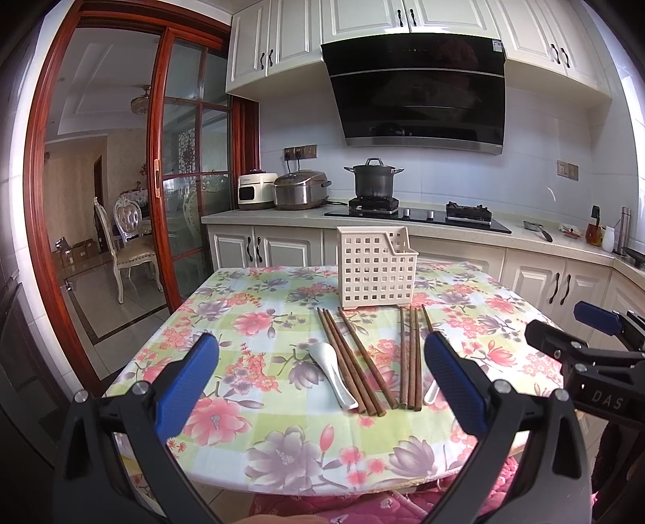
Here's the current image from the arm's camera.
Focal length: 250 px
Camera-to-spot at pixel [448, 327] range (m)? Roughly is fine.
0.4

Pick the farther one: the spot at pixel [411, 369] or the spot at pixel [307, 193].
spot at pixel [307, 193]

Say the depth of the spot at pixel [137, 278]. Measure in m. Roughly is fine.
2.6

